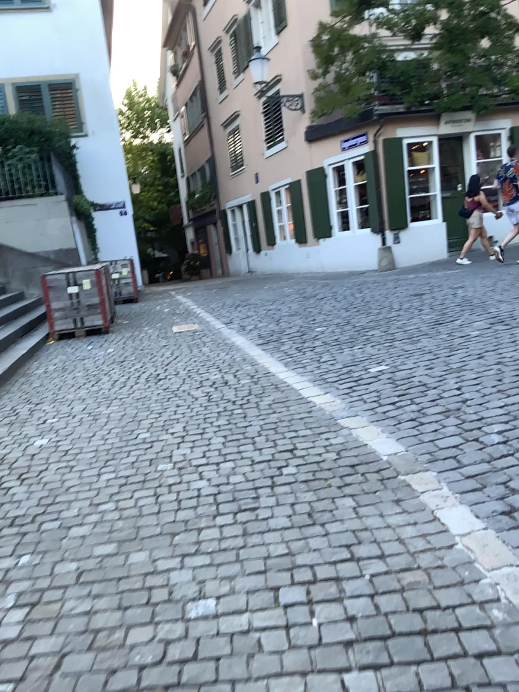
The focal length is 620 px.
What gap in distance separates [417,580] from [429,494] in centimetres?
71

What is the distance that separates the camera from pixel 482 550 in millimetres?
2294

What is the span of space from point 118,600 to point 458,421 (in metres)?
2.19

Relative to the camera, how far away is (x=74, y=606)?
7.23 ft

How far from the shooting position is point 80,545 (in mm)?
2651

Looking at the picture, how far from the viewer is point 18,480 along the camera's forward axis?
3.44m

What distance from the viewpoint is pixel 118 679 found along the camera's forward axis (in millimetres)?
1821

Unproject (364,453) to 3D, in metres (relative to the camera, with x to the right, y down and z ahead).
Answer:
(0.57, 0.59, 3.39)

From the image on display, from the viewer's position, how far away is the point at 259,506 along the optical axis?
2.87 meters

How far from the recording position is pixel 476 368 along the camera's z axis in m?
4.45

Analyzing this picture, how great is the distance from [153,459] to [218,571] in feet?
4.42

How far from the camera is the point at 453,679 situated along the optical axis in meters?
1.69

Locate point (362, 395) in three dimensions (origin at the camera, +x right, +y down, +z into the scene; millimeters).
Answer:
(726, 349, 4414)

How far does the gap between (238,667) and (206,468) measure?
1.60 metres

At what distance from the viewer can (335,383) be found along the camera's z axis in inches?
188

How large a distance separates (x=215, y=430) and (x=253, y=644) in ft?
7.08

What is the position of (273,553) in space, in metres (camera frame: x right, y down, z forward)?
(0.06, 0.81, 2.44)

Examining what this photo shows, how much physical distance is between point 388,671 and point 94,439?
2.74m
